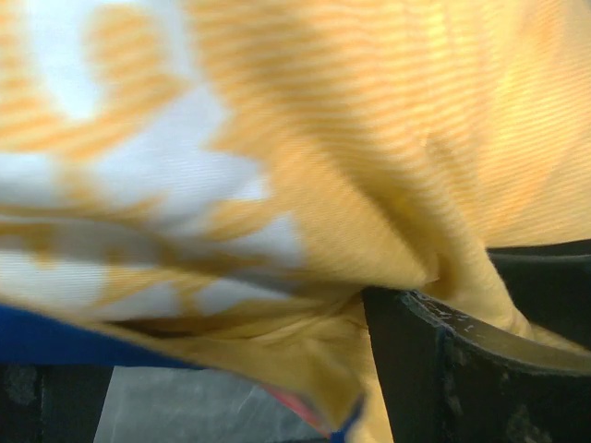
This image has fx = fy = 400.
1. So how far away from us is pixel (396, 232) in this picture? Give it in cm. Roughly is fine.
11 centimetres
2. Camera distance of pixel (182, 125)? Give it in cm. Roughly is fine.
7 centimetres
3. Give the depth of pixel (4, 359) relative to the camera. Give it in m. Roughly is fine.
0.07 metres
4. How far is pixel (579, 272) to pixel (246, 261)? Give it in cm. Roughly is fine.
12 centimetres
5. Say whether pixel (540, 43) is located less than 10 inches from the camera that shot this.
yep
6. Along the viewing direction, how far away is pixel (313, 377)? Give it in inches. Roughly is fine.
5 inches
